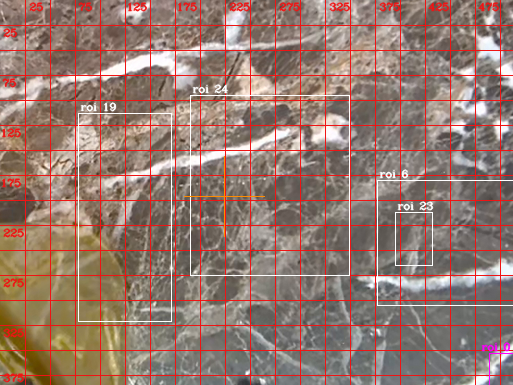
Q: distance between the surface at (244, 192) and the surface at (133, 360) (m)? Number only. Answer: 0.078
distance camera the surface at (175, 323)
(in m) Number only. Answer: 0.219
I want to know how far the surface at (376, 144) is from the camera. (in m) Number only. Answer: 0.226
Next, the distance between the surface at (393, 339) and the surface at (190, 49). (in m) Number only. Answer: 0.133
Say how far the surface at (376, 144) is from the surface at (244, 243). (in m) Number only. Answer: 0.064
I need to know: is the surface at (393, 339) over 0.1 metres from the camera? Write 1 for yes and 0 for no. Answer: 1
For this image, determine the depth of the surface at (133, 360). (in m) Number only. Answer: 0.217
